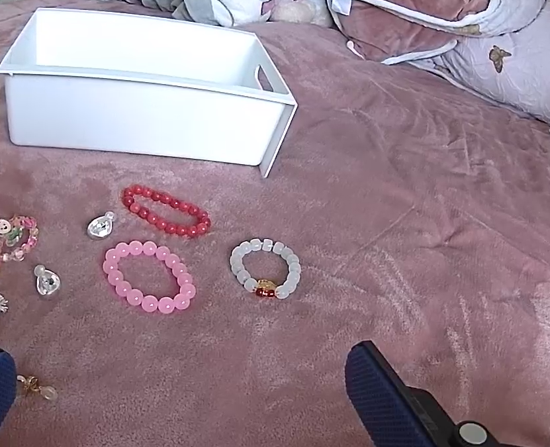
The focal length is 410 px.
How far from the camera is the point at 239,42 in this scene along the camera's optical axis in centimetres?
50.1

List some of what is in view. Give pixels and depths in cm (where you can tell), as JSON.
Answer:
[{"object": "white bead bracelet", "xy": [264, 269]}, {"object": "white open box", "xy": [143, 115], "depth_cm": 37.4}, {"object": "small earring", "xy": [38, 387], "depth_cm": 20.5}, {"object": "pink bead bracelet", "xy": [150, 277]}, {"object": "red bead bracelet", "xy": [167, 211]}]

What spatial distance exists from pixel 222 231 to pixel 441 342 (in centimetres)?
21.8

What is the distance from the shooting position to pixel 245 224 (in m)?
0.379

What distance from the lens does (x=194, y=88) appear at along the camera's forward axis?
36.3 cm

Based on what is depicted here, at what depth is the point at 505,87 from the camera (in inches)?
33.69

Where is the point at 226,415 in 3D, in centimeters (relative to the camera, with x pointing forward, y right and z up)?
(22.8, -2.5, -11.7)

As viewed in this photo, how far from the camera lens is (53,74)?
0.302 m

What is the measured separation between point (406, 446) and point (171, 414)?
18.2 centimetres

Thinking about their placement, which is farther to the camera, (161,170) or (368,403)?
(161,170)

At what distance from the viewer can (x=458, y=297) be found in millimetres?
359

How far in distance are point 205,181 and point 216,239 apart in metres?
0.087

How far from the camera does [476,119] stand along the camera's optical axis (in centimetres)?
76.8

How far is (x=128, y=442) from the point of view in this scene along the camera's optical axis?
0.650ft

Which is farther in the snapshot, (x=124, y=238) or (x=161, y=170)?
(x=161, y=170)

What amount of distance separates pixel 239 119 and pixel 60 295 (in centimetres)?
24.6

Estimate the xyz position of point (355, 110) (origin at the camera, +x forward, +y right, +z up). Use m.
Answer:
(0.680, 0.144, 0.192)

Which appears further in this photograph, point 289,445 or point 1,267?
point 1,267
